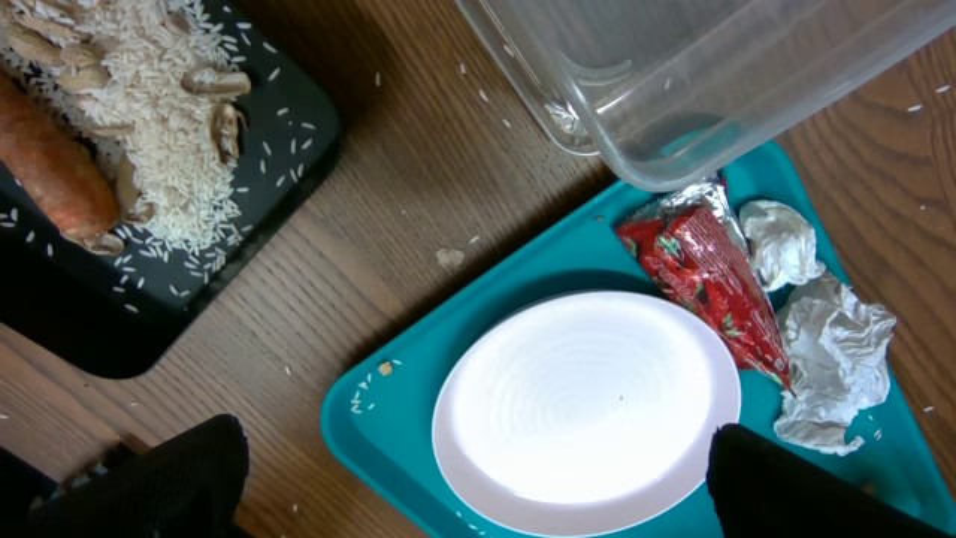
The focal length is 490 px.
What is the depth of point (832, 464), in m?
0.35
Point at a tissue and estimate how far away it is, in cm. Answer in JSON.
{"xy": [834, 329], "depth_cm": 25.4}
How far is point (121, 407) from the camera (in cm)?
29.6
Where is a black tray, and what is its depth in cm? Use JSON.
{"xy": [61, 304], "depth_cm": 24.9}
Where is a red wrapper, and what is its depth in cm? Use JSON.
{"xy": [675, 236], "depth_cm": 24.0}
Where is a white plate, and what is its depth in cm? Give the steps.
Location: (589, 396)
Edges: (435, 413), (738, 413)
Apparent span = 738 - 435 = 303 px
Actual span ~ 18.5 cm
Distance = focal length * actual span / apparent span = 490 * 18.5 / 303 = 29.9 cm
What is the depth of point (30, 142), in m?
0.20
